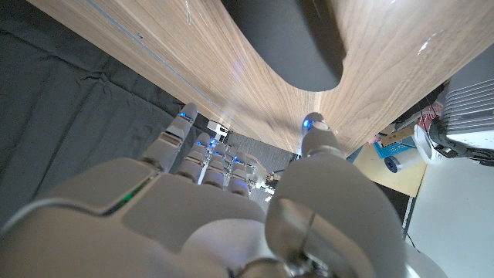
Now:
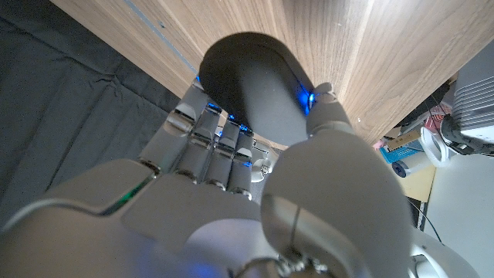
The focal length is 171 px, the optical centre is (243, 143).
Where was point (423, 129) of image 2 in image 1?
[416, 126]
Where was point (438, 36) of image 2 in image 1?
[390, 78]
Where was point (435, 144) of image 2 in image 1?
[427, 142]
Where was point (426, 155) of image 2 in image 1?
[418, 152]
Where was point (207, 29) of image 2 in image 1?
[182, 44]
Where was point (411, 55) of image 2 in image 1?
[370, 89]
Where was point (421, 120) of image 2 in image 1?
[416, 118]
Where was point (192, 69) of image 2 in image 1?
[176, 74]
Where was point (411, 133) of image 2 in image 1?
[404, 130]
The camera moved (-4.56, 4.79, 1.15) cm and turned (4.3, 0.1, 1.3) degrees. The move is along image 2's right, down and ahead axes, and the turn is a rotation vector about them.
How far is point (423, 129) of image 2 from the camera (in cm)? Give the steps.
Match in image 1: (416, 126)
Lens distortion: small
With the camera's turn undone = (416, 126) rotated by (-4.3, -0.1, -1.3) degrees = (414, 135)
Parallax in x = 414 − 423 = -9 px, too small to triangulate
Estimated depth ≈ 111.8 cm
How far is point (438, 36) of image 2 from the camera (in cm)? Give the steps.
Match in image 1: (390, 78)
Lens distortion: small, but non-square pixels can throw off triangulation
Estimated depth ≈ 17.8 cm
